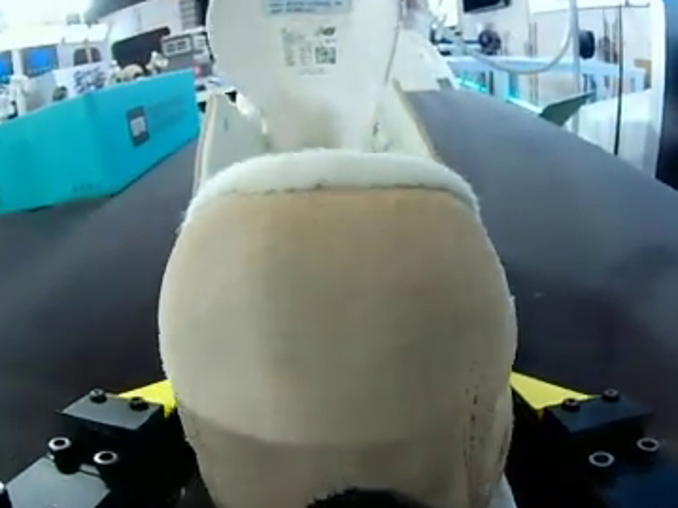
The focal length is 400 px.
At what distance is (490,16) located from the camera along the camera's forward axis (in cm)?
446.2

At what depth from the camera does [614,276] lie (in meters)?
0.206

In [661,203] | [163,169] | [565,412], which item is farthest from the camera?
[163,169]

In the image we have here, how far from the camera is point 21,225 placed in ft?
1.342

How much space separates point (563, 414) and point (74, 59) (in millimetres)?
7623

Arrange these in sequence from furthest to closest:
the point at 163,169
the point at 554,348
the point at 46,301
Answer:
the point at 163,169
the point at 46,301
the point at 554,348

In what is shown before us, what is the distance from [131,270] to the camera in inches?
11.08

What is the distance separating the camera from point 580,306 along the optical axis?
0.622 ft

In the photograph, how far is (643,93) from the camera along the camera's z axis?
1630 mm

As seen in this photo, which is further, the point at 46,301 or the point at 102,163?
the point at 102,163

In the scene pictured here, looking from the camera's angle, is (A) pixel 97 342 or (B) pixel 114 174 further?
(B) pixel 114 174

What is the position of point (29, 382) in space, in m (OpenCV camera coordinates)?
(-0.180, 0.079, 0.172)

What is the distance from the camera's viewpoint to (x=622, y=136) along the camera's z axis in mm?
1518

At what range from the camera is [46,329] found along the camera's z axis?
21.7 centimetres

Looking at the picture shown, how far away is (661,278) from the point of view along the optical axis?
0.636 feet

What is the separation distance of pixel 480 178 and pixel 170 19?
7053 millimetres

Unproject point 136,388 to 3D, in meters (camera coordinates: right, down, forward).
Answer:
(-0.101, 0.069, 0.175)

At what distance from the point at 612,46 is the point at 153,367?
155.05 inches

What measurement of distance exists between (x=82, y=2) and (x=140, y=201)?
25.231 ft

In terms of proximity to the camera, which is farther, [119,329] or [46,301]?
[46,301]

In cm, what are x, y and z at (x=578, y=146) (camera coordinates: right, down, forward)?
(31.9, -13.9, 45.0)

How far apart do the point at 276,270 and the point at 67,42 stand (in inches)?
303.91

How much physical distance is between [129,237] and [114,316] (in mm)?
131
